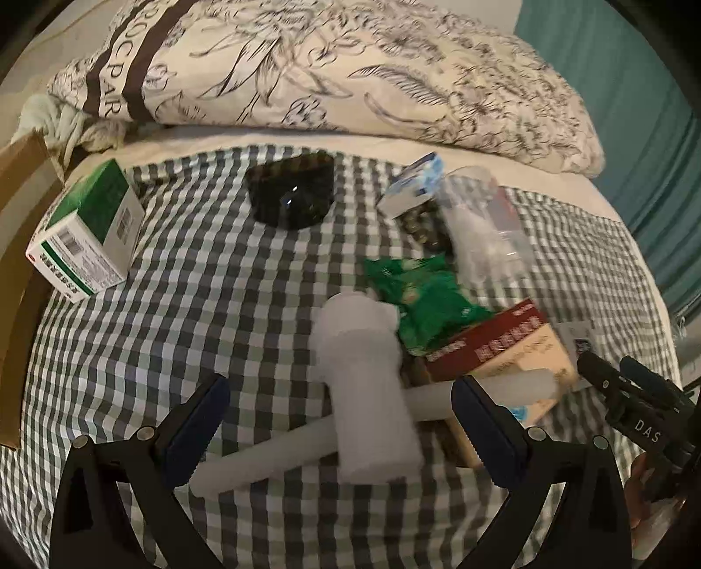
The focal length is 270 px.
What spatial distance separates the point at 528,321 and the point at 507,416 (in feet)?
0.364

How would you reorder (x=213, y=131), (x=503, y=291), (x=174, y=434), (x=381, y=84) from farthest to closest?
(x=213, y=131) → (x=381, y=84) → (x=503, y=291) → (x=174, y=434)

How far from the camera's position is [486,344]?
0.473 ft

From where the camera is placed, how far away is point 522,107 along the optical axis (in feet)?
0.890

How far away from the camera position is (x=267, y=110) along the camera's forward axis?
0.847 feet

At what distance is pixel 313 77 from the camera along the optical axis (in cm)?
23.1

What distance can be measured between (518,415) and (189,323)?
211mm

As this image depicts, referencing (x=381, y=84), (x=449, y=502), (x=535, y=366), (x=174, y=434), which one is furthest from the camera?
(x=381, y=84)

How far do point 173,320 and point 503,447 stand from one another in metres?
0.192

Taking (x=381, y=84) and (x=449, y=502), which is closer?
(x=449, y=502)

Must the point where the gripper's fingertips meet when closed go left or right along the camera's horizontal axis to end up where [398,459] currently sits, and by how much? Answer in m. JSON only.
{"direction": "right", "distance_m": 0.022}

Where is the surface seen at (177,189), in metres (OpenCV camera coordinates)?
(-0.173, -0.117, 0.230)

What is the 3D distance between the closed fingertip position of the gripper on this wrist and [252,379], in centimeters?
5.5

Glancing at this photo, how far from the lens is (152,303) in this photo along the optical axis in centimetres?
16.4

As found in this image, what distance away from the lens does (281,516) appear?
108 millimetres

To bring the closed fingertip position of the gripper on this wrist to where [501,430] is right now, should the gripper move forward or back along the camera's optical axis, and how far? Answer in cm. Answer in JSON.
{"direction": "back", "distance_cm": 6.5}

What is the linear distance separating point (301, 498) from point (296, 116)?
14.34 inches

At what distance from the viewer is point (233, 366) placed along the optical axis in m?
0.150

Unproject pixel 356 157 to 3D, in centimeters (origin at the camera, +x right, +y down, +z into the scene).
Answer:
(1.7, -15.8, 27.0)

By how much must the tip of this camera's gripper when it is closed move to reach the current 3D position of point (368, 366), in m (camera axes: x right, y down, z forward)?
(0.013, -0.005, -0.013)

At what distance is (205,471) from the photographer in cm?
11.2

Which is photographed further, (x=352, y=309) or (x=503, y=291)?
(x=503, y=291)

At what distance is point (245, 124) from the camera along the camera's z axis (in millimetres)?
282

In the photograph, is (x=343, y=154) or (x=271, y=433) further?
(x=343, y=154)

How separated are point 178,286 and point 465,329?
19.8 centimetres

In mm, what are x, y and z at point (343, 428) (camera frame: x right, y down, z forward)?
(1, 53, 103)

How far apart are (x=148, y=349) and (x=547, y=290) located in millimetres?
334
